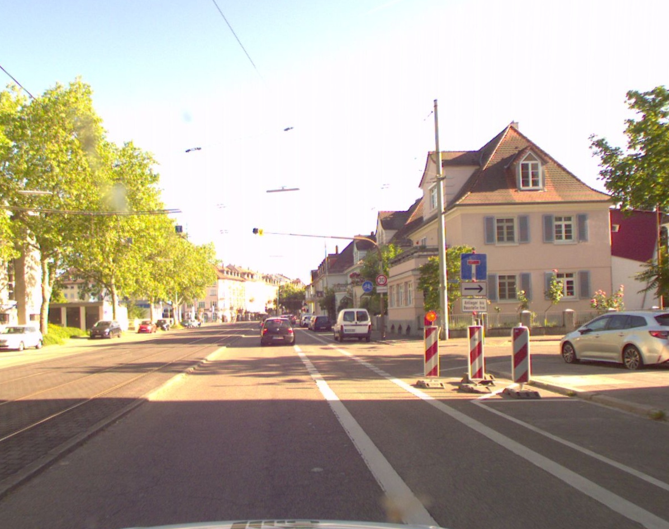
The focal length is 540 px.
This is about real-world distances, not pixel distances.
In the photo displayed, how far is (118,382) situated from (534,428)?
27.2ft

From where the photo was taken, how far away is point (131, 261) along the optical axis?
53.1m

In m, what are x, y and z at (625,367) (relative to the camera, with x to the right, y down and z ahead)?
(7.20, 2.62, 14.57)

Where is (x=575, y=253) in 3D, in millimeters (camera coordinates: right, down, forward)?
(12701, -460, 31386)

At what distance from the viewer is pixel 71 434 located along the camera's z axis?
6146mm

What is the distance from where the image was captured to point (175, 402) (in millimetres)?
9132

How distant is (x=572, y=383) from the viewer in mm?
11203

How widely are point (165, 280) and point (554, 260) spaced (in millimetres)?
47673

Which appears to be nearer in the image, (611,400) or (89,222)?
(611,400)

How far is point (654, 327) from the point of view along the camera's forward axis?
1313cm

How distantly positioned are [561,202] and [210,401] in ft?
87.3

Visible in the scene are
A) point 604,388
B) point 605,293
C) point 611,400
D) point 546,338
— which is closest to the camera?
point 611,400

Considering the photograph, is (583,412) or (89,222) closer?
(583,412)

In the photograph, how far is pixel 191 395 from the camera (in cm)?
1007

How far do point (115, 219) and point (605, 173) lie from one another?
24971 millimetres

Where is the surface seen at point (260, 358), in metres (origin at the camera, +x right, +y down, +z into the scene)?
(-2.70, 3.25, 18.45)

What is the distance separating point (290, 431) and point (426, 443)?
5.61 ft

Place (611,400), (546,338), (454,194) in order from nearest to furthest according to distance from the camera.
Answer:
(611,400) < (546,338) < (454,194)

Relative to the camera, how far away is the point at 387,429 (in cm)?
715

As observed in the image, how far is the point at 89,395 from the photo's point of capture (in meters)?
9.49

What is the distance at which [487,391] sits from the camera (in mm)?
10598

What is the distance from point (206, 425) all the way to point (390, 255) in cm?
3737

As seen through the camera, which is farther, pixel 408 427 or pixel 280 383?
pixel 280 383
